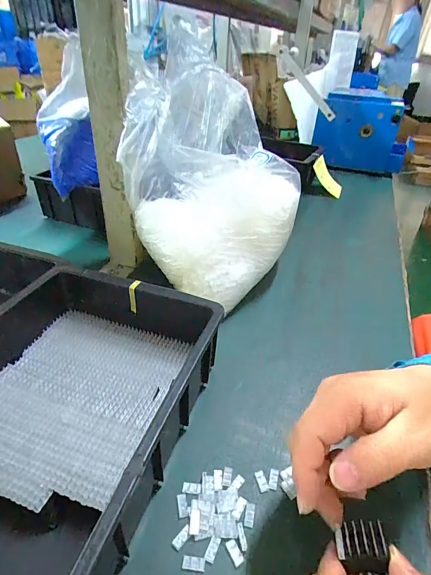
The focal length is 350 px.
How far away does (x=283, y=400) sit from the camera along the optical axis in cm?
36.2

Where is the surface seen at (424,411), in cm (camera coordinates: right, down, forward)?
(12.8, 7.6, 21.2)

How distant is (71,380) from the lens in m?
0.330

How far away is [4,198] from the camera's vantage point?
28.43 inches

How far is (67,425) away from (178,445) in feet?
0.317

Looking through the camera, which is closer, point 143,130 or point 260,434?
point 260,434

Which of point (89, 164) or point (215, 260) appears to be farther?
point (89, 164)

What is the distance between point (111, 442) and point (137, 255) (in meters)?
0.324

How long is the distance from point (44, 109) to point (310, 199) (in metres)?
0.641

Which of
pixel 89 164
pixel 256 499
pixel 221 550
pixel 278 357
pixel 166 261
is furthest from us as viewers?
pixel 89 164

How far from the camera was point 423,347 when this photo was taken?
0.905 metres

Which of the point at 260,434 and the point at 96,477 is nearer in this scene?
the point at 96,477

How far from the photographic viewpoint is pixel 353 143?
3.570 feet

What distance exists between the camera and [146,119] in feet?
1.201

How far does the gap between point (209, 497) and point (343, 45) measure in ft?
5.710

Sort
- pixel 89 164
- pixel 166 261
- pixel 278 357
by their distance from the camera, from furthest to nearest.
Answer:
pixel 89 164, pixel 166 261, pixel 278 357

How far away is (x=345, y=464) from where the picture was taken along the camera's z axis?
20.3cm

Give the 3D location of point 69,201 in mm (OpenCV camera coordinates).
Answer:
(-262, -155, 622)

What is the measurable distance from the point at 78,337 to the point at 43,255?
4.94 inches

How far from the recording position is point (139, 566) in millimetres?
239

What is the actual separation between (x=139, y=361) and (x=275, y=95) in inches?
48.43

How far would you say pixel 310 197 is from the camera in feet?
2.992

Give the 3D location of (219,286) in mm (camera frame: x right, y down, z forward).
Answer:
(6, -2, 442)
